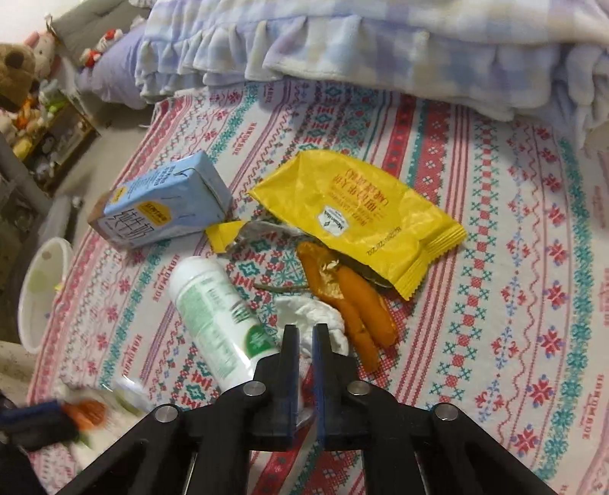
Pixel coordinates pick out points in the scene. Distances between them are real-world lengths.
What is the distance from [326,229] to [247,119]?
17.5 centimetres

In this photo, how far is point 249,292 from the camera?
0.581 ft

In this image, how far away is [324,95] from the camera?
0.768 feet

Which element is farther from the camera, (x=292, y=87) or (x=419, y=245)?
(x=292, y=87)

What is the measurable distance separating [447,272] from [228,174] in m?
0.193

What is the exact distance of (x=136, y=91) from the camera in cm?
69.1

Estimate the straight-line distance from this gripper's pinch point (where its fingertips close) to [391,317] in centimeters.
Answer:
4.5

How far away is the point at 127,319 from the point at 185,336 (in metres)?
0.073

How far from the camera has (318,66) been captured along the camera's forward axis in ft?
0.552

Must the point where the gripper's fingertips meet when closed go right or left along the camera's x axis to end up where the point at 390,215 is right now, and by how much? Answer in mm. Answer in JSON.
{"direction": "right", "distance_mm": 47}

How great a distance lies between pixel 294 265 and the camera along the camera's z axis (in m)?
0.177

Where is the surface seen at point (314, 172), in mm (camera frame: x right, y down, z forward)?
(4, -56, 178)

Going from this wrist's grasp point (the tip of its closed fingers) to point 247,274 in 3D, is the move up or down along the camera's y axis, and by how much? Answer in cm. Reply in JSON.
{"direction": "up", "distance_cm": 2.3}

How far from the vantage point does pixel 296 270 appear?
0.573ft

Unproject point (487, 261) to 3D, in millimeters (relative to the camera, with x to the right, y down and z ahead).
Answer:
(111, 4, 143)

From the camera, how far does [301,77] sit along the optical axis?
18.1cm

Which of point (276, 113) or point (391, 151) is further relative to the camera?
point (276, 113)

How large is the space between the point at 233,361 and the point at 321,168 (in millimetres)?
131

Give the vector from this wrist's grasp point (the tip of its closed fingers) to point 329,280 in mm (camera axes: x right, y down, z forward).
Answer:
(10, -23, 18)

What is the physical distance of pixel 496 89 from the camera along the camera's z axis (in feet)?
0.421

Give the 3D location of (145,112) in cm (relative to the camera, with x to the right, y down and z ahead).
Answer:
(-85.3, -74.5, 109.1)

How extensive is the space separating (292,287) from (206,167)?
10.2 centimetres

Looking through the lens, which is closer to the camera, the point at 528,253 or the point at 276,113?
the point at 528,253

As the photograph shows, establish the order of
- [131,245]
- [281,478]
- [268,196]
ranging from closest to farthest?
1. [281,478]
2. [268,196]
3. [131,245]

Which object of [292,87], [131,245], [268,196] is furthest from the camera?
[292,87]

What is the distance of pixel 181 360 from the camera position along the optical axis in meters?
0.168

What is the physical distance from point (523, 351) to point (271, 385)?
0.142 metres
